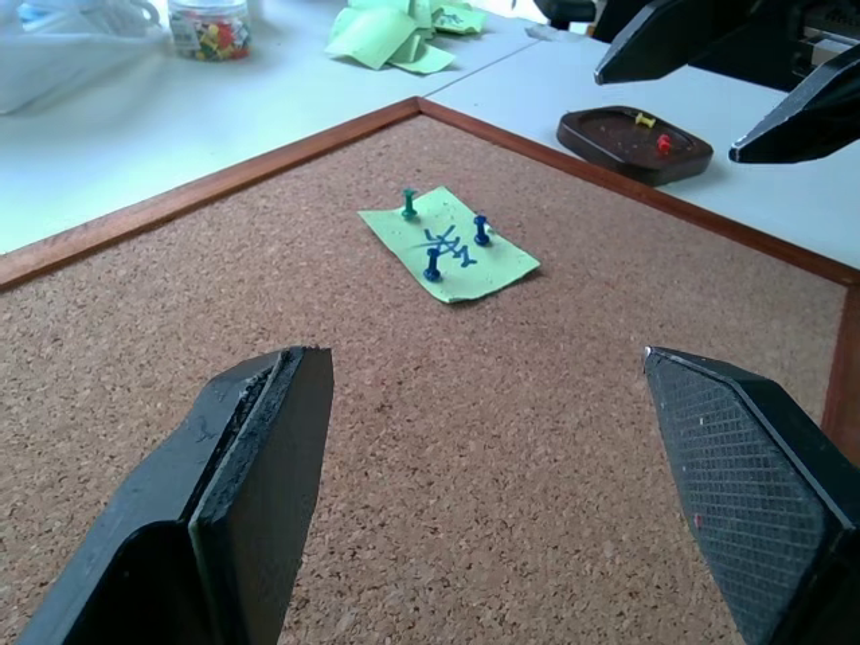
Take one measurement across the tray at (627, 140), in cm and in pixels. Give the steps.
Real span ≈ 10.1 cm
Opposite edges: (563, 115), (703, 171)
Span in the image = √((703 − 563)² + (171 − 115)²) = 151 px
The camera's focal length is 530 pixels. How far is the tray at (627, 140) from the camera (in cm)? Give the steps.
Depth = focal length × real span ÷ span in the image = 530 × 10.1 ÷ 151 = 35.5 cm
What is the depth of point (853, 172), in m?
0.374
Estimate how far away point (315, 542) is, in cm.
13.8
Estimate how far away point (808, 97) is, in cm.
15.4
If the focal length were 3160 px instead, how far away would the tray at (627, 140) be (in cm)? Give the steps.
Depth = focal length × real span ÷ span in the image = 3160 × 10.1 ÷ 151 = 211.4 cm
